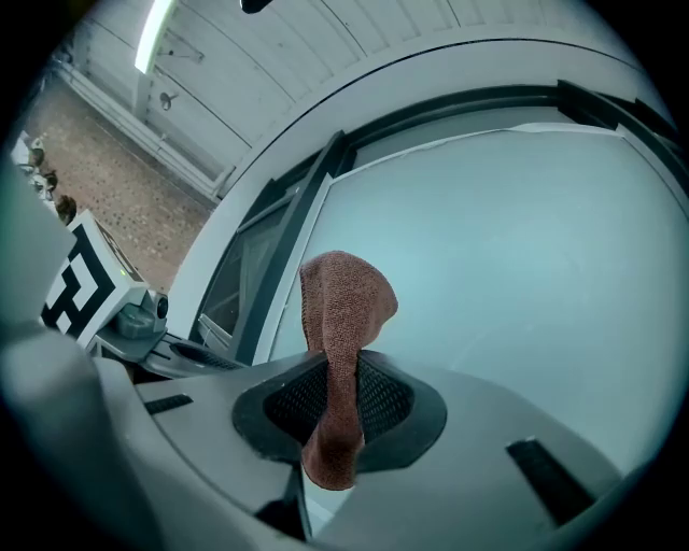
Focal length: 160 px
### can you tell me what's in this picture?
a fisheye view of a gripper holding a brown cloth in front of a pale, dark-framed panel, with a black and white marker and a pebbly brown surface off to the left.

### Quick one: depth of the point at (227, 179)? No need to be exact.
Roughly 67in.

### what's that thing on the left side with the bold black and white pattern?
a square visual marker

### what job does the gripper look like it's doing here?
it seems to be wiping down a window or glass panel.

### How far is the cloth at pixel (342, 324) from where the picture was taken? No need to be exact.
Roughly 4in.

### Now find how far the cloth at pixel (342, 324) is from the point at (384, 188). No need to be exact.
Roughly 23in.

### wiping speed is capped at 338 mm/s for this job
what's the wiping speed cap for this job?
338 mm/s

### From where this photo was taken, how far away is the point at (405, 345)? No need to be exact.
Roughly 12in.

